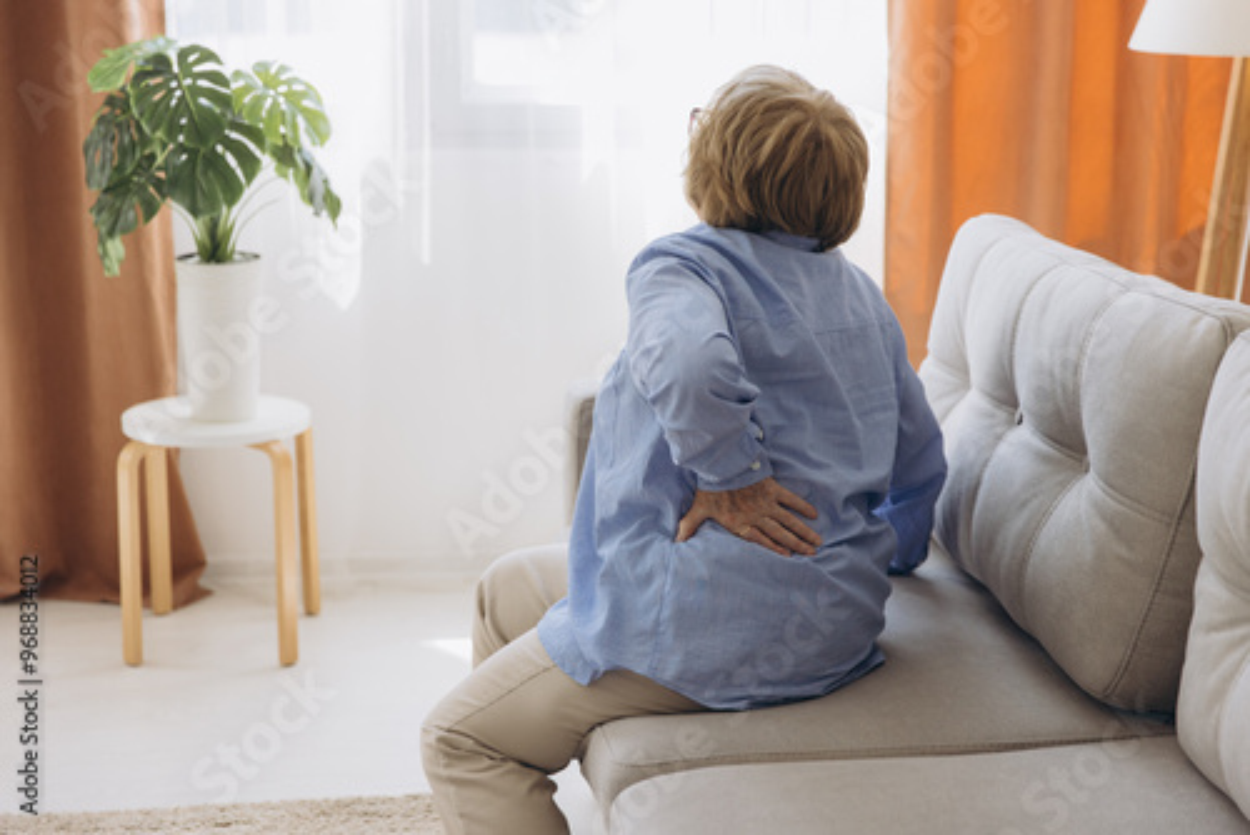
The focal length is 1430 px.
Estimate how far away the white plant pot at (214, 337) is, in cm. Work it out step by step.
Opposite edges: (236, 253), (234, 422)
Physical size ≈ 30.4 cm
Size in the image = √((236 − 234)² + (422 − 253)²) = 169 px
Distance from the camera = focal length × physical size ÷ size in the image = 1430 × 30.4 ÷ 169 = 257.2 cm
